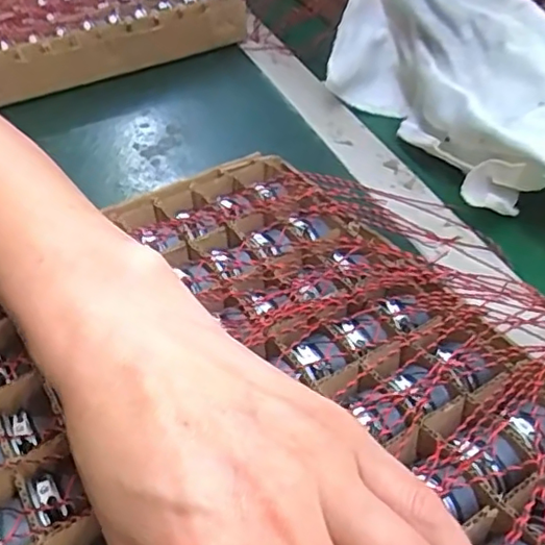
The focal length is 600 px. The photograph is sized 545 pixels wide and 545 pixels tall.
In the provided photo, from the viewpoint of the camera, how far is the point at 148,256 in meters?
0.21

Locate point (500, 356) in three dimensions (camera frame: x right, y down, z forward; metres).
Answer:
(0.104, 0.039, 0.271)

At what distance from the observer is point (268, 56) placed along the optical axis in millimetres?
636

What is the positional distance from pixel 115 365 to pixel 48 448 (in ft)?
0.34

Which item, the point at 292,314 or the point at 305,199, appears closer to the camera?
the point at 292,314

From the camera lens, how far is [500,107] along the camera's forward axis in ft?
1.47

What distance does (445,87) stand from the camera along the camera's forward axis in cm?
46.7

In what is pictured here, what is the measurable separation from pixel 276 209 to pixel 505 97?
0.670 ft

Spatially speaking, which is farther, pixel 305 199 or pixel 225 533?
pixel 305 199

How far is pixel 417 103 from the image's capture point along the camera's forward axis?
50.9 centimetres

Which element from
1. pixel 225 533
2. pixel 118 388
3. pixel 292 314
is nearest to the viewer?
pixel 225 533

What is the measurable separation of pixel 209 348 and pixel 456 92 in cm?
34.3

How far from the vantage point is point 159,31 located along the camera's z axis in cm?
61.1

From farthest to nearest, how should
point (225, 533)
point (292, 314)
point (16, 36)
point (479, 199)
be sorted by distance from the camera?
point (16, 36) > point (479, 199) > point (292, 314) > point (225, 533)

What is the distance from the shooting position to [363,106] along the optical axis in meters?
0.54

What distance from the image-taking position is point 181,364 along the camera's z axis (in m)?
0.18

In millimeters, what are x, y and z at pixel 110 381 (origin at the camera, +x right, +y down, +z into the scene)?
(-47, 32, 173)

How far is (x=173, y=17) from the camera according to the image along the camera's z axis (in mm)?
617

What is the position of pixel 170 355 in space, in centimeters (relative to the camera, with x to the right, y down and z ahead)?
(-3.1, 2.6, 18.2)

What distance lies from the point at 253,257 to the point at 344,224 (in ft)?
0.19

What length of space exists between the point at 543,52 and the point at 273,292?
0.28 metres

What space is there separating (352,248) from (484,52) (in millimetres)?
230

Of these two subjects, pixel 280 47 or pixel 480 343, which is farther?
pixel 280 47
